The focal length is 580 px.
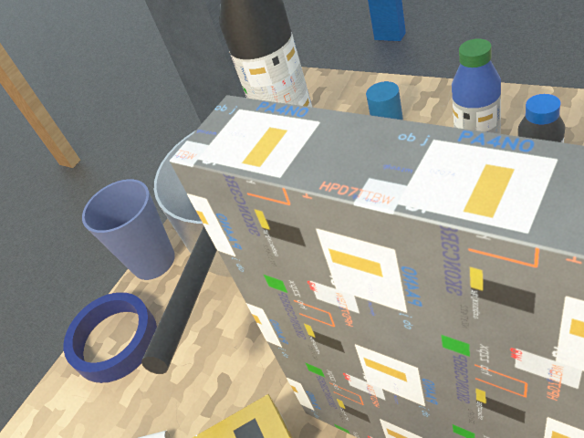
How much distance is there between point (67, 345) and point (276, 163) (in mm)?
435

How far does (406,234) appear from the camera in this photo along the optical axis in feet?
0.79

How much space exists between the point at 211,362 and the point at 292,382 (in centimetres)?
13.4

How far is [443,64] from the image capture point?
211.5 cm

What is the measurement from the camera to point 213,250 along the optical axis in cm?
55.1

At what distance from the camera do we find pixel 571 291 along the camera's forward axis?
217 millimetres

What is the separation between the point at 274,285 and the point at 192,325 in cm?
29.3

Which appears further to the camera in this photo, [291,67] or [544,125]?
[291,67]

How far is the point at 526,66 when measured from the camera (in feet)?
6.54

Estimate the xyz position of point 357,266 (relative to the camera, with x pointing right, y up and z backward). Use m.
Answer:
(0.031, -0.023, -0.281)

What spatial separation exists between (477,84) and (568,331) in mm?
403

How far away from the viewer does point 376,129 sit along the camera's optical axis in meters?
0.27

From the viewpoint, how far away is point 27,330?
1750 mm

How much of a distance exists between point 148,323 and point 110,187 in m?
0.16

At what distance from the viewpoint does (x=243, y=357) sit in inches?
22.52

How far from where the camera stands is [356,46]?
233.5cm

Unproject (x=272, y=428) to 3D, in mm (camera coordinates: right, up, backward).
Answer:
(-16, -171, -473)

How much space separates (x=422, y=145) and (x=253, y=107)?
9.7cm

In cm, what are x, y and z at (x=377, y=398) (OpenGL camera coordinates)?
(5.8, -12.2, -39.9)
